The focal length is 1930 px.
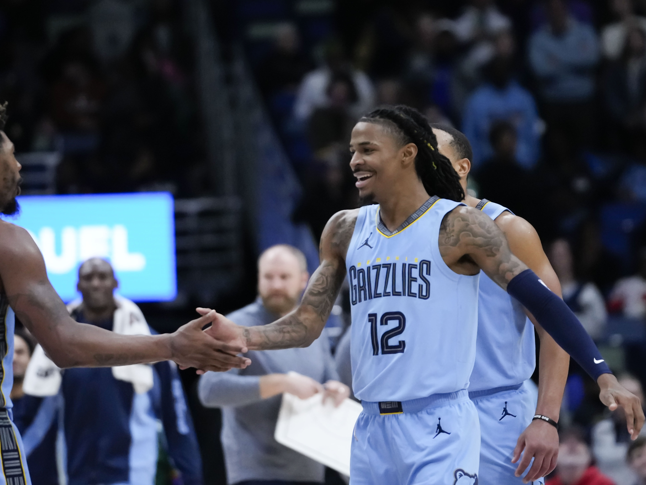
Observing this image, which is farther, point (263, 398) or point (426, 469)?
point (263, 398)

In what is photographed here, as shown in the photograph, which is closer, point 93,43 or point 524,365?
point 524,365

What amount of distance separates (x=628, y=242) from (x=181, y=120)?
6.84 m

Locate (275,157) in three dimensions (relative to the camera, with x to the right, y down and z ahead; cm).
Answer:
(-55, -98, 2230)

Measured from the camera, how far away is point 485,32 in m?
24.3

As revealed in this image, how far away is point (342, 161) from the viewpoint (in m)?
21.0

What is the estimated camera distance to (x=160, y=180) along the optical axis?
23.5 meters

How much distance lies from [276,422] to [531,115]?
11.5 m

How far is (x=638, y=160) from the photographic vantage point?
2229 cm

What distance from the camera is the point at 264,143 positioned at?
22.5 metres

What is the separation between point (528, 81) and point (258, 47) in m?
6.02

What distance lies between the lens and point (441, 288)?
7.40 meters

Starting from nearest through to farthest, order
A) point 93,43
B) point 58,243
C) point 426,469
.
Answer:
point 426,469, point 58,243, point 93,43

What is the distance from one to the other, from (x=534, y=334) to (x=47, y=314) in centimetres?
397

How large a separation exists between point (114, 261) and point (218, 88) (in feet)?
15.6

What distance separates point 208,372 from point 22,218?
9622 millimetres

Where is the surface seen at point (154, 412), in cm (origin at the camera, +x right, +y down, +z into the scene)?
(-101, 102, 1157)

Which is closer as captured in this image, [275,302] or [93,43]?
[275,302]

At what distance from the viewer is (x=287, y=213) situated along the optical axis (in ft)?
71.2

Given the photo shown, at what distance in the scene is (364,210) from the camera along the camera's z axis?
27.1 feet

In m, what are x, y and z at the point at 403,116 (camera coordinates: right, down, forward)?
(0.33, -0.52, 7.93)

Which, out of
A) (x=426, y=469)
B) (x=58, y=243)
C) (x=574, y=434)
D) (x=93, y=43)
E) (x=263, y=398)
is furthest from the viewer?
(x=93, y=43)

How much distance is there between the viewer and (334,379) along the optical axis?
38.3 ft
